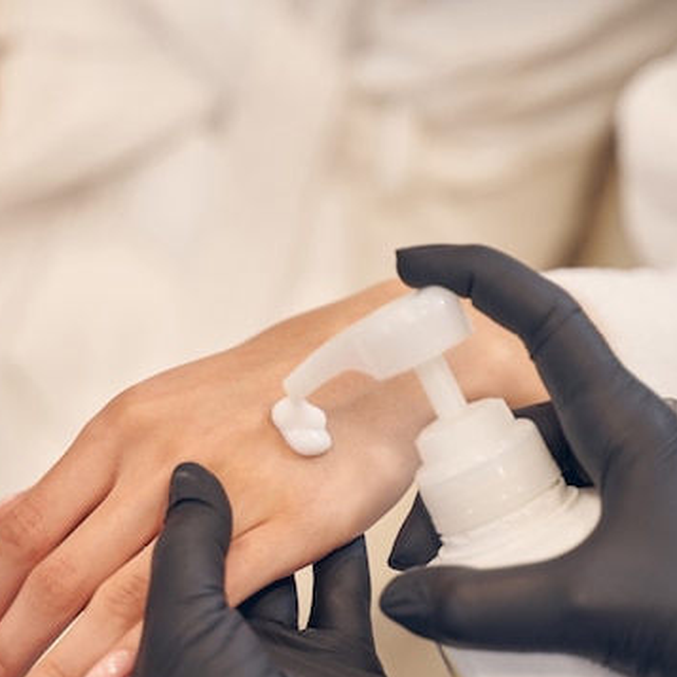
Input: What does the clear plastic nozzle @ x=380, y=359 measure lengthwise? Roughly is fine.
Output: about 6 cm
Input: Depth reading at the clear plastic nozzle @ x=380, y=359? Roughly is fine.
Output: about 41 cm
